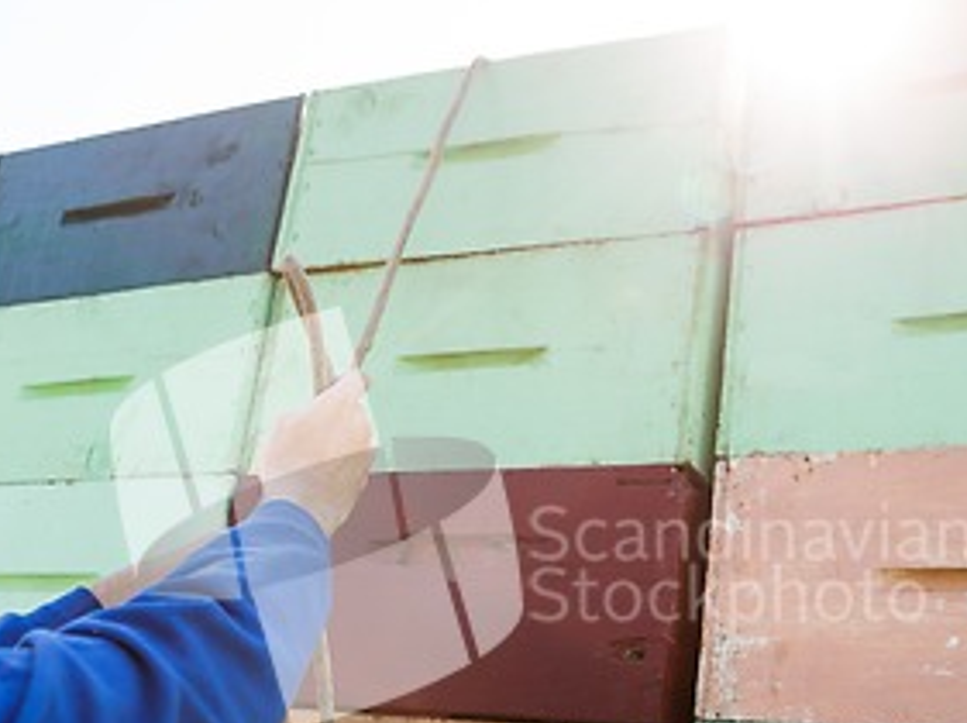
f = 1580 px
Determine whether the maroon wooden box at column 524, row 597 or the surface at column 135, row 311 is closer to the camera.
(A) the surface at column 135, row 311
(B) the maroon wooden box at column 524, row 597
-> B
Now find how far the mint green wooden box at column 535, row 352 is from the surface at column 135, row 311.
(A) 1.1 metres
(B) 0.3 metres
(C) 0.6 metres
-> C
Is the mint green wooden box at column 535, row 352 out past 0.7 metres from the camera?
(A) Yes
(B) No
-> A
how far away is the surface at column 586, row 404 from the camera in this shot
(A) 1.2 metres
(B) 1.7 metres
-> B
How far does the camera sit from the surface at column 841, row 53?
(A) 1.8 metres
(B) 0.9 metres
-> A
